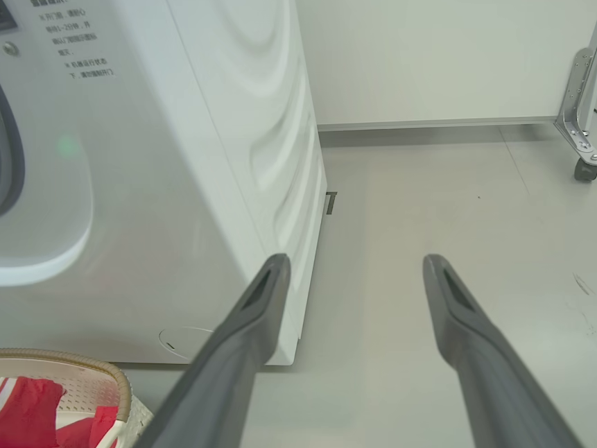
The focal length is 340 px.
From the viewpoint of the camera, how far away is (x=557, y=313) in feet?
1.494

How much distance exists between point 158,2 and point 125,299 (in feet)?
0.940

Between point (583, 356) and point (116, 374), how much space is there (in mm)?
572

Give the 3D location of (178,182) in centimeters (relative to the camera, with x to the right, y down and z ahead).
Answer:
(-8.4, -2.9, 25.6)

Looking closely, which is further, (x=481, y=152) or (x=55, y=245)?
(x=481, y=152)

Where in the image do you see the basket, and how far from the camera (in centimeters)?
(37, 355), 40.5 centimeters

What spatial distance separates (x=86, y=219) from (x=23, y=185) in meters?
0.055

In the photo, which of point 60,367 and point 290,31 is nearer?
point 60,367

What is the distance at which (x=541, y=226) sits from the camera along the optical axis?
58.4 cm

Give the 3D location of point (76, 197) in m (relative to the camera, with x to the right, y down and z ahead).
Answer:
(-0.182, -0.022, 0.304)

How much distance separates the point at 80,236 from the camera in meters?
0.335

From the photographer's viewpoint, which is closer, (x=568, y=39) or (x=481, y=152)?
(x=568, y=39)

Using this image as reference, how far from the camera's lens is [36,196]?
316mm

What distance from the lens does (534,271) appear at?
51.6 centimetres

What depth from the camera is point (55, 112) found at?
25.0cm

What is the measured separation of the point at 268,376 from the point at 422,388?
0.682 ft

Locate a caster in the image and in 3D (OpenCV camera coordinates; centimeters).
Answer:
(586,168), at (59.4, -11.7, 62.7)

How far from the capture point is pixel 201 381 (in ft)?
0.211

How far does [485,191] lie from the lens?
2.233ft
